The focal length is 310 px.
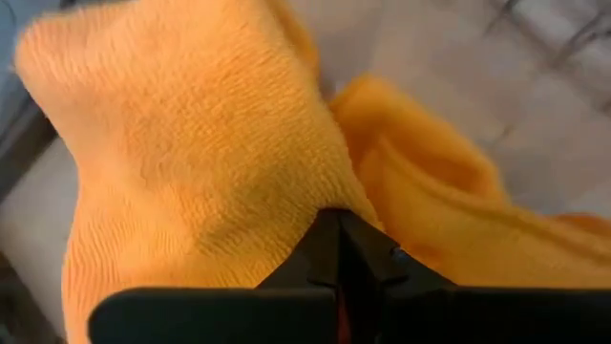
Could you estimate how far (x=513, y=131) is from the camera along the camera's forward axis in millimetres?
143

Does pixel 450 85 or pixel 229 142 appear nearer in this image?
pixel 229 142

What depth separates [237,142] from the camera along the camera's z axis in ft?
0.350

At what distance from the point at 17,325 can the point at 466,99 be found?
0.952ft

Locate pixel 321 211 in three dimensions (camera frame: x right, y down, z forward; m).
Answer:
(0.004, 0.012, 0.105)

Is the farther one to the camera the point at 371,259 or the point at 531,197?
the point at 531,197

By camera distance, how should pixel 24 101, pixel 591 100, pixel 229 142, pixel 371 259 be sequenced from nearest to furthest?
pixel 371 259 < pixel 229 142 < pixel 591 100 < pixel 24 101

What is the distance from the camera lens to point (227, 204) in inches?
4.18

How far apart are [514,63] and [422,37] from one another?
4.4 cm

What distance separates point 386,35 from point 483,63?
48mm

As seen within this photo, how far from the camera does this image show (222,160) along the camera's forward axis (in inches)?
4.21

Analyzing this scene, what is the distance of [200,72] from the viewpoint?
0.109 m

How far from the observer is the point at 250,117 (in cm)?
10.7

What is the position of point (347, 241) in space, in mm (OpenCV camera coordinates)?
(11, 18, 84)

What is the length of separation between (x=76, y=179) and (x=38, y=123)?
4.1 centimetres

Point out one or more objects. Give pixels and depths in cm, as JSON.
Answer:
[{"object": "orange towel", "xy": [315, 195], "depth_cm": 10.5}]

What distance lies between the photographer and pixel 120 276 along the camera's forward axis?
0.114 meters

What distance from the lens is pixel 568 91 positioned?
0.454ft
